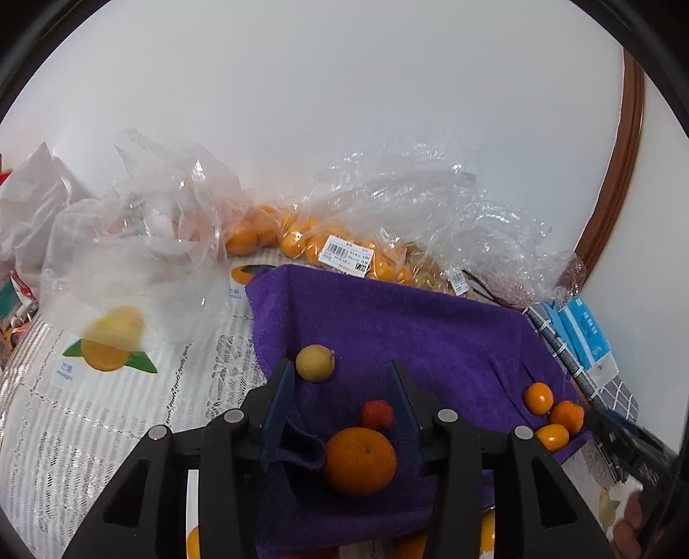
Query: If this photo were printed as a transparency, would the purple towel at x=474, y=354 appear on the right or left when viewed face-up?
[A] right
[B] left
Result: A
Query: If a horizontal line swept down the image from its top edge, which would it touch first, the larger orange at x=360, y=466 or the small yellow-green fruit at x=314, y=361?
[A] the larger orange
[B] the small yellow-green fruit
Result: B
